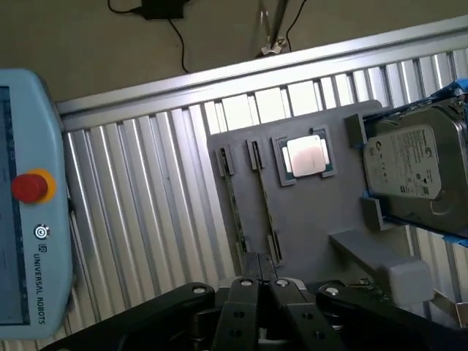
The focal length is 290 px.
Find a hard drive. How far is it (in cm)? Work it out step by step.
Position in the image: (409, 168)
Edge pixels: (414, 106), (416, 225)
Size in the image = √((416 - 414)² + (225 - 106)²) = 119 px
Actual size ≈ 10.6 cm
Depth = focal length × actual size / size in the image = 290 × 10.6 / 119 = 25.8 cm
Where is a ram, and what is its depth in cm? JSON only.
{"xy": [234, 212], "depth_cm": 33.0}
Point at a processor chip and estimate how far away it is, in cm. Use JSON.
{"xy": [306, 156], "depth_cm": 32.2}
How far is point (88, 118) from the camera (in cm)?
34.5
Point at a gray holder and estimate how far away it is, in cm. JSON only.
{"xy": [308, 220], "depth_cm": 33.8}
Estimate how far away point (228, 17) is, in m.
1.177
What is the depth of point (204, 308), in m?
0.100
